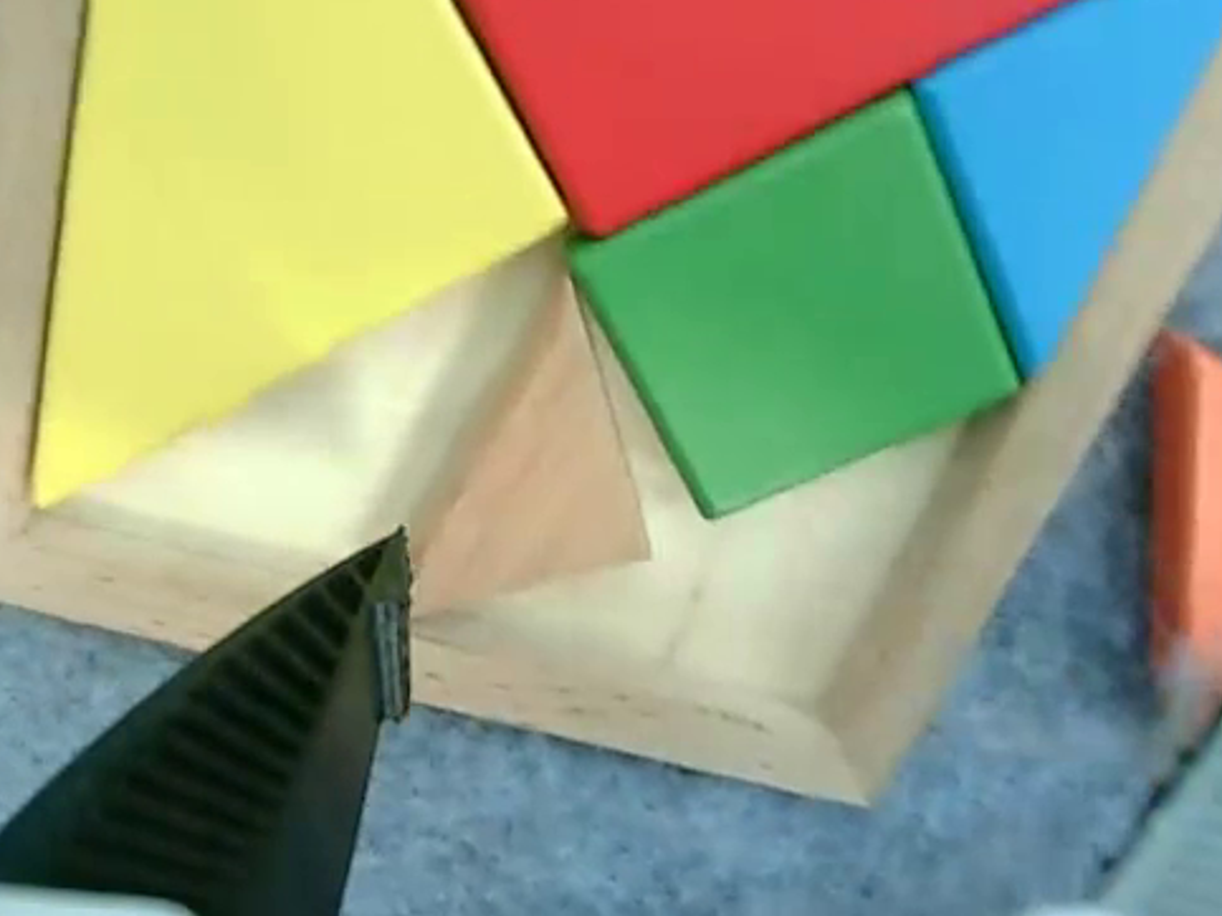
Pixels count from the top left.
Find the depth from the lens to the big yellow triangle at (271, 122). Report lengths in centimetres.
Approximately 11.1 cm.
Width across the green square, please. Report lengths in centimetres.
About 3.6 cm across.
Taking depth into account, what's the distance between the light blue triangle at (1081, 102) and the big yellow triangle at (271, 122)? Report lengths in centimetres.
My estimate is 7.7 cm.
